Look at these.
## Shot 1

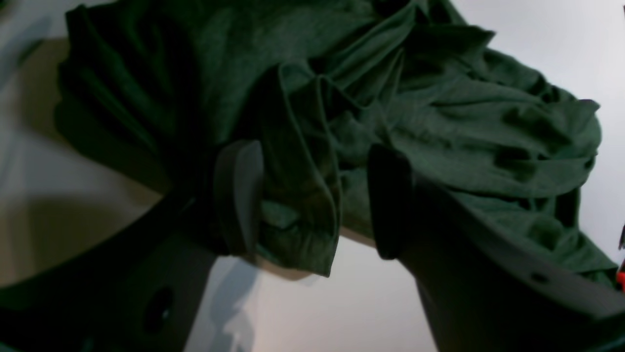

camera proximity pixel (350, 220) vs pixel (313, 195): Pixel (313, 195)
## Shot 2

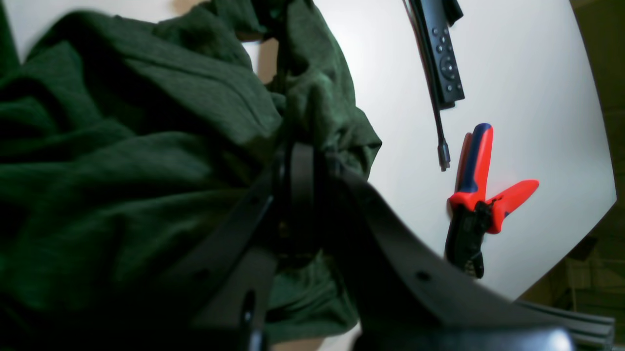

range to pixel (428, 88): 30.8 centimeters
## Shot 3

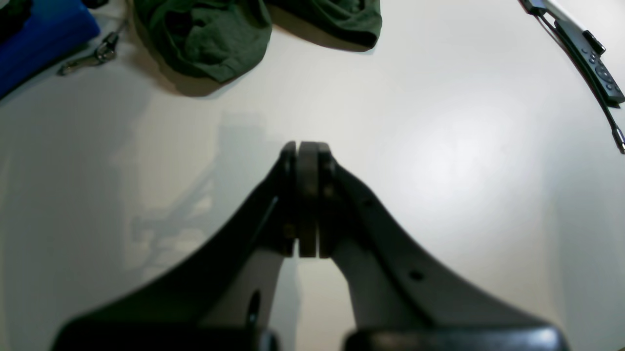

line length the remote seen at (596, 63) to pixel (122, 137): 55.4 centimeters
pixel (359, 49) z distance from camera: 31.2 centimeters
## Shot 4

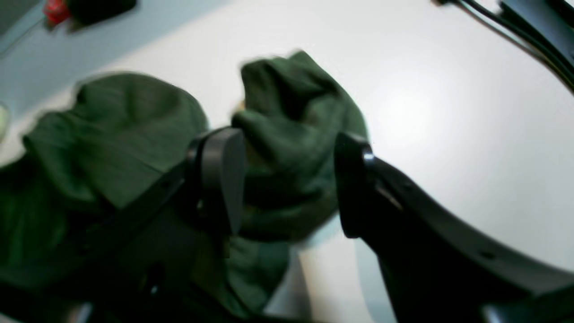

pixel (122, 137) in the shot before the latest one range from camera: 22.2 centimeters
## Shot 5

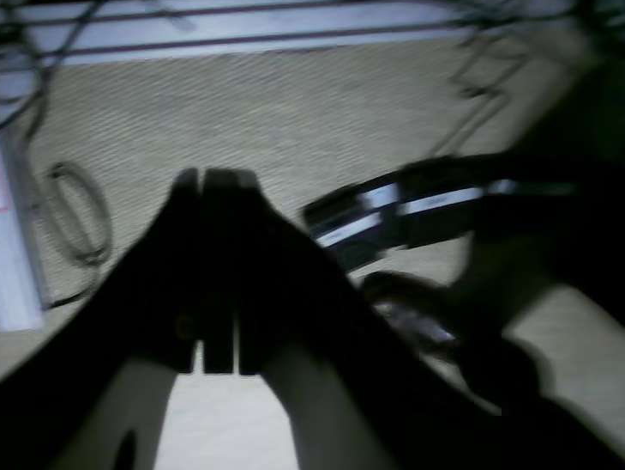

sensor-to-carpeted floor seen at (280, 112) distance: 60.7 centimeters
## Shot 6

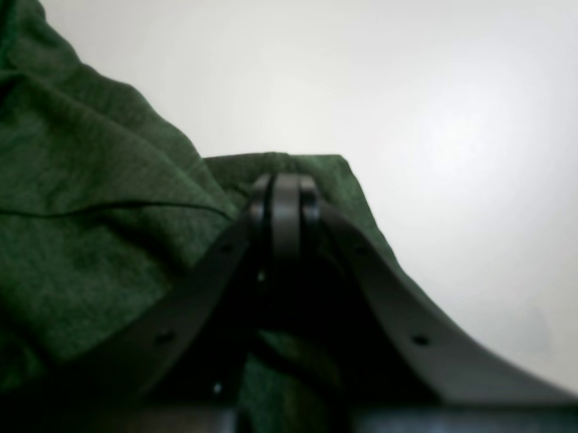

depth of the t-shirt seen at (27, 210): 12.5 centimeters
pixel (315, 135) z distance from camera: 16.1 centimeters
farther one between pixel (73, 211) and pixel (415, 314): Pixel (73, 211)
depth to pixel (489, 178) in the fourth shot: 14.7 centimeters
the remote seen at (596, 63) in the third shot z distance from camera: 34.1 centimeters
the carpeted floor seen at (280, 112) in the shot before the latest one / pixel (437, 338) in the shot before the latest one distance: 42.3 centimeters
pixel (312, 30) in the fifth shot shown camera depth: 52.9 centimeters
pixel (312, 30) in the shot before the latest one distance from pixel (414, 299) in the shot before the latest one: 42.3 centimeters
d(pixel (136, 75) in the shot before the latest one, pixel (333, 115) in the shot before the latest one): 25.6 centimeters
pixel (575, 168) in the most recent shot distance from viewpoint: 15.6 centimeters
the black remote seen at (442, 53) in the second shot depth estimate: 30.7 centimeters
